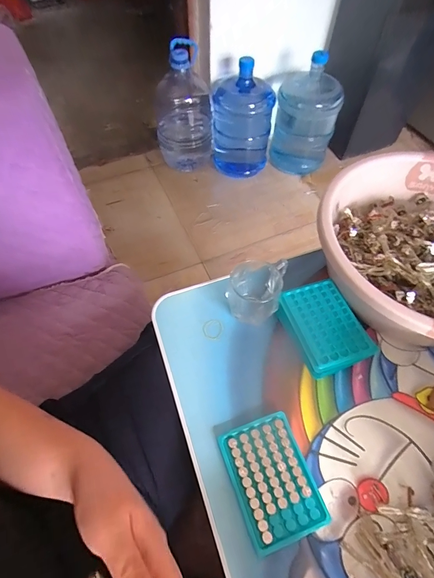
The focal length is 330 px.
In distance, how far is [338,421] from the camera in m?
0.44

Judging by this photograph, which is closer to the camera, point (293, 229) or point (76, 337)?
point (76, 337)

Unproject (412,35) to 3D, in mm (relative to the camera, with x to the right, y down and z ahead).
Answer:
(707, -916, 1187)

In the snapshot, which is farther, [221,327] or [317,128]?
[317,128]

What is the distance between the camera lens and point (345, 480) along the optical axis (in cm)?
40.8

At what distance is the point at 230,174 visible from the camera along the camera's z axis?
1455 millimetres

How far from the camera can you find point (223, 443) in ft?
1.39

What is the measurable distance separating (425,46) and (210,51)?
845 mm

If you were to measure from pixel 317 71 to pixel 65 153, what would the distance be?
105.0cm

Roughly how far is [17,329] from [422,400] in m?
0.65

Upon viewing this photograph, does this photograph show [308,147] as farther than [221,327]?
Yes

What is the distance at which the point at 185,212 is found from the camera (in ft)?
4.33

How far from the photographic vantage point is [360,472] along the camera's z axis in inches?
16.20

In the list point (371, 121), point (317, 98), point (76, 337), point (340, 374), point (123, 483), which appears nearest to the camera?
point (123, 483)

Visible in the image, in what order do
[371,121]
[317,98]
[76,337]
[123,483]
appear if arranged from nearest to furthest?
[123,483] → [76,337] → [317,98] → [371,121]

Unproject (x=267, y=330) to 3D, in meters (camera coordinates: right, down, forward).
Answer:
(0.077, 0.062, 0.498)

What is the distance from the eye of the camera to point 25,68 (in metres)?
0.50

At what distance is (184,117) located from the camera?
1.41 meters

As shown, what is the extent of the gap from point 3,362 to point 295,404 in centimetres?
47.9

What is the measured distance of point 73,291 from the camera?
0.64 meters

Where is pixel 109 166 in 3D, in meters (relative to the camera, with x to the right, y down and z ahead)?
(-0.454, -0.518, 1.392)

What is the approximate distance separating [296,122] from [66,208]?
3.710 ft

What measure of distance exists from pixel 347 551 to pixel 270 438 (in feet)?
0.46
